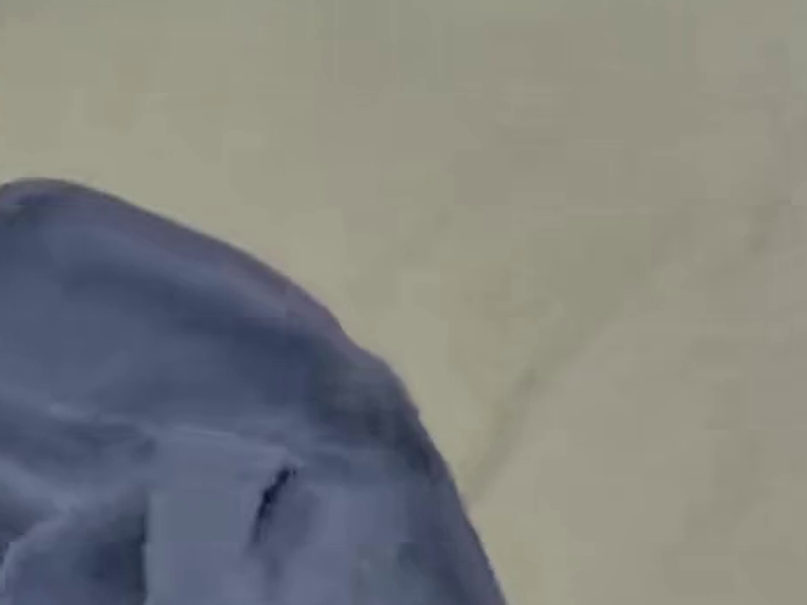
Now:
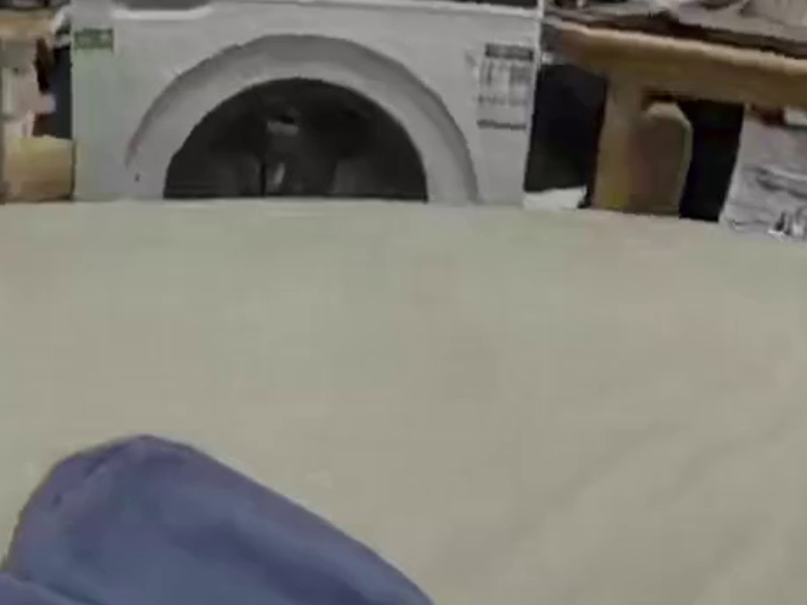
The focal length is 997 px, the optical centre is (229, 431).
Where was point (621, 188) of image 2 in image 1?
out of view
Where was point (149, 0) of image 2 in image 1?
out of view
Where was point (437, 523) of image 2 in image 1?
[352, 232]
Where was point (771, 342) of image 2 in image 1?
[747, 14]
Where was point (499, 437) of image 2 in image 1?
[429, 133]
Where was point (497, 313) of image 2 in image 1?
[443, 1]
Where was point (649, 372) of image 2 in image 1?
[606, 52]
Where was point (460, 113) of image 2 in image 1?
out of view
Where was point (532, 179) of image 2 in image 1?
out of view
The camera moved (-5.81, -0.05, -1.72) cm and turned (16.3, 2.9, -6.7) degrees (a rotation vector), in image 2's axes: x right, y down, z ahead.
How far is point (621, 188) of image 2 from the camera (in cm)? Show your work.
Same point in image 1: out of view, so can't triangulate
Depth: about 126.2 cm
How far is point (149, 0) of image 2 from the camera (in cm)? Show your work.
Same point in image 1: out of view, so can't triangulate
Depth: about 114.0 cm
